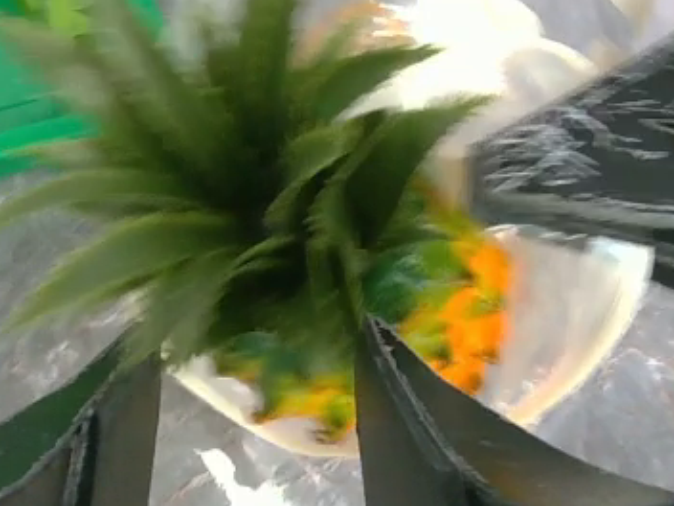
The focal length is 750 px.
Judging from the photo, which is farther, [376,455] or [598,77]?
[598,77]

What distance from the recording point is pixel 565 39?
48.0 cm

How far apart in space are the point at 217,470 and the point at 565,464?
0.286 m

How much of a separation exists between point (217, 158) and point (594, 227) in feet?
0.240

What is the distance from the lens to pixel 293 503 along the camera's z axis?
0.355 meters

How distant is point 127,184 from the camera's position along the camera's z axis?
0.473 feet

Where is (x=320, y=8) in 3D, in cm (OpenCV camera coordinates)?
(-1.0, -13.9, 42.5)

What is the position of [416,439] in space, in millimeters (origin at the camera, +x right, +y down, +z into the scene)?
(9, 22, 89)

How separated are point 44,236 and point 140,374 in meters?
0.251

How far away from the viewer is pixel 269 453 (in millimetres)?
356

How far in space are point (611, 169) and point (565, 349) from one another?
0.115 feet

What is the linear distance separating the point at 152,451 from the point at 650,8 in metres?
0.487

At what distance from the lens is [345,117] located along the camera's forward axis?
0.464 ft

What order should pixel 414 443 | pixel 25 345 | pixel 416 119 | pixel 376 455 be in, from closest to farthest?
pixel 414 443, pixel 376 455, pixel 416 119, pixel 25 345

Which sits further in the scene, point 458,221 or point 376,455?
point 458,221

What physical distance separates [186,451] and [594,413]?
0.729 ft

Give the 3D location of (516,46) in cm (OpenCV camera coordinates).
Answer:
(3.7, -4.3, 15.9)

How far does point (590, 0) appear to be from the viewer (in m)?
0.495

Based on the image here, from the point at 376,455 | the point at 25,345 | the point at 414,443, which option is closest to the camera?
the point at 414,443

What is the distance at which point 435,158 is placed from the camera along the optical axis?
5.96 inches

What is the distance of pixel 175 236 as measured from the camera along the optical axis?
14.2cm

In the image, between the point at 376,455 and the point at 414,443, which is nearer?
the point at 414,443

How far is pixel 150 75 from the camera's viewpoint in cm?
13.6
